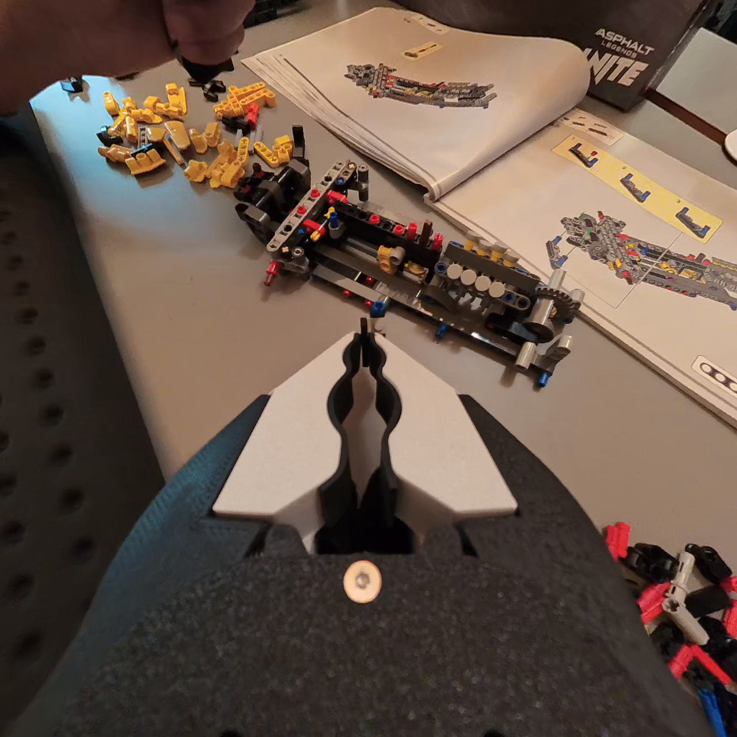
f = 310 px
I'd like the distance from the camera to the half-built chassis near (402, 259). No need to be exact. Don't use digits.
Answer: Eight inches.
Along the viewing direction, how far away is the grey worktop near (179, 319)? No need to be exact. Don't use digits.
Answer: Eight inches.
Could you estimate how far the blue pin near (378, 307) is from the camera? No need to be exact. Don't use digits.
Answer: Eight inches.
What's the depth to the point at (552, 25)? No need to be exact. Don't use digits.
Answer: Eleven inches.
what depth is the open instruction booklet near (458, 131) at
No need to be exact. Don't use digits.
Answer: Ten inches.
